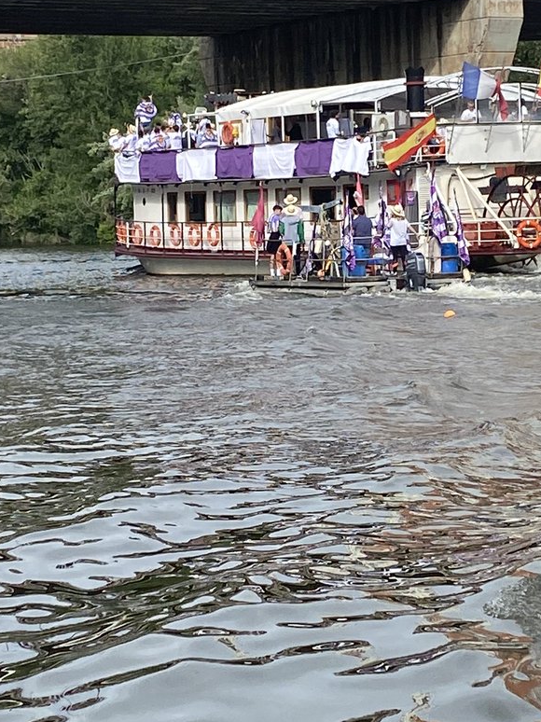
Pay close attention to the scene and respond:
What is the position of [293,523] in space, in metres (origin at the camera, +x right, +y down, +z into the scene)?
(0.16, 1.10, 11.29)

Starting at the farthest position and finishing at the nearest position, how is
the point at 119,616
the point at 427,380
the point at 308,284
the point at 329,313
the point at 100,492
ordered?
the point at 308,284
the point at 329,313
the point at 427,380
the point at 100,492
the point at 119,616

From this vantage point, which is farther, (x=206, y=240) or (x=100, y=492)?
(x=206, y=240)

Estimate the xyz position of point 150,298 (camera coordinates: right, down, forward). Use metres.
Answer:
(-2.90, -1.53, 40.24)

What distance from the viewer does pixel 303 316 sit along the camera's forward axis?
102 ft

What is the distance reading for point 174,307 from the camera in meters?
36.0

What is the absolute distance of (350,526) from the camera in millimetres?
11132

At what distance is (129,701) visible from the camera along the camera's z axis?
7.58 metres

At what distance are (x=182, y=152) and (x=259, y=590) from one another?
4021 centimetres

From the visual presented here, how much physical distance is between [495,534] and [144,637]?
293 cm

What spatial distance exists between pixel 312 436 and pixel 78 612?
255 inches

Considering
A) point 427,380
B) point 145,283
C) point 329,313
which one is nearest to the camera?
point 427,380

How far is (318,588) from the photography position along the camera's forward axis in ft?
31.2

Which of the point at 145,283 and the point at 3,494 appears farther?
the point at 145,283

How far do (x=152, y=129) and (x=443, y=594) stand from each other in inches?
1766

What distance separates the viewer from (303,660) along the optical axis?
8.08 metres

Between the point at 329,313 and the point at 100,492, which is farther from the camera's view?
the point at 329,313

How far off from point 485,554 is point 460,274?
92.6ft

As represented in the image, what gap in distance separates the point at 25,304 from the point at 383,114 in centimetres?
1159

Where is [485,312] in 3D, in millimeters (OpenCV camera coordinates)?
(3932, -895, 30306)

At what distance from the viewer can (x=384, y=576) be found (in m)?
9.70

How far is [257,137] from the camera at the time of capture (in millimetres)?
47095

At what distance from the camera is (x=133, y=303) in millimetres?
38123
